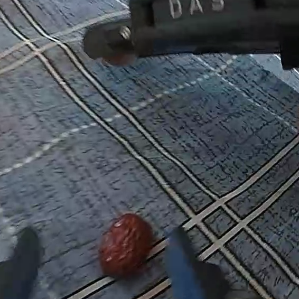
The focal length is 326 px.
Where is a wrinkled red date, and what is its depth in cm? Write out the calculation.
Location: (125, 243)
Edges: (109, 276), (141, 217)
Apparent size = √((141 − 109)² + (276 − 217)²) = 67 px
True size ≈ 2.7 cm
Depth = focal length × true size ÷ apparent size = 326 × 2.7 ÷ 67 = 13.1 cm
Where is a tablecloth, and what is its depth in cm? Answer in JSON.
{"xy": [52, 135], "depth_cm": 16.6}
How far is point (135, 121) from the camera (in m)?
0.172
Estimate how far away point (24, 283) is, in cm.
8.9
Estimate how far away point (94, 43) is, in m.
0.166
